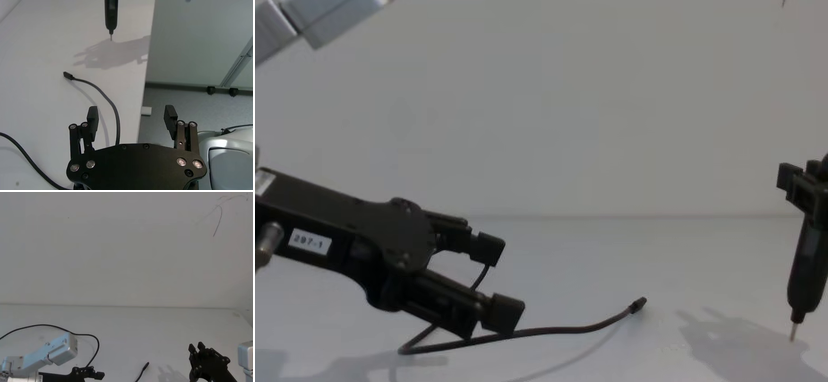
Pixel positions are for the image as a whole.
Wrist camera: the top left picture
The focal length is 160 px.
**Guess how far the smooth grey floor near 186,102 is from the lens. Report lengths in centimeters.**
117.6 cm from the camera.

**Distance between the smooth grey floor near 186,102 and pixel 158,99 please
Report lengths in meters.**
Around 0.208 m, point to point.

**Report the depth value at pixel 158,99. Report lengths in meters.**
Roughly 1.212 m from the viewpoint.

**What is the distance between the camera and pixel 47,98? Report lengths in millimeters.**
The depth is 318 mm.

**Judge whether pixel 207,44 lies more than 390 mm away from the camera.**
yes

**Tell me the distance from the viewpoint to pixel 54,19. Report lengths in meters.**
Maybe 0.499 m.

